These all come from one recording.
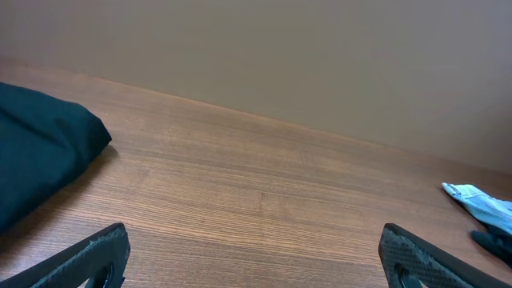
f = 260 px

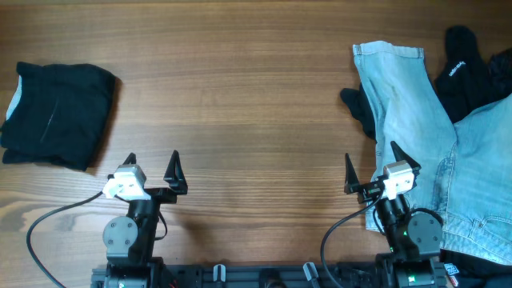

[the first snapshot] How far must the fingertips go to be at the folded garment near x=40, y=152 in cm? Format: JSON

{"estimate_cm": 29.9}

